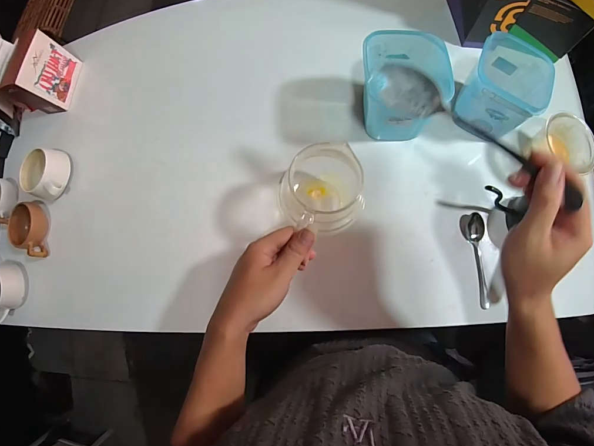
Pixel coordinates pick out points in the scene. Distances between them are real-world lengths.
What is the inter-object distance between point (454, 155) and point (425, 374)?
32.2 centimetres

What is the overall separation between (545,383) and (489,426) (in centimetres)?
11.0

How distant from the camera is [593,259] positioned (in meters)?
0.442

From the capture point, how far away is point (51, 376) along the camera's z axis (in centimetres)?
155.1

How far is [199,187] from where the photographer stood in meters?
0.538

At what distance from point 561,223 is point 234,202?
42.3cm

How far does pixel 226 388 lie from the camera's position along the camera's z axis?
33.9cm

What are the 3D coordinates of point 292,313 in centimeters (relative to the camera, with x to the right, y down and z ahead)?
(-0.6, 12.3, 48.4)

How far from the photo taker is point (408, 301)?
477mm

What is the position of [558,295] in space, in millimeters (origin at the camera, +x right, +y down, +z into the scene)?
(398, 95, 438)

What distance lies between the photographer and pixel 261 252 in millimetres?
360

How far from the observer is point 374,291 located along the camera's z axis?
47.9 cm

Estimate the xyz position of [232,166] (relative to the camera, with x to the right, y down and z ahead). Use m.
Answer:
(-0.096, -0.086, 0.534)

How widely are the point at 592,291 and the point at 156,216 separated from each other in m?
0.718

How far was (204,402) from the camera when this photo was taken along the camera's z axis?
331mm

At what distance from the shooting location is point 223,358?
1.089 feet
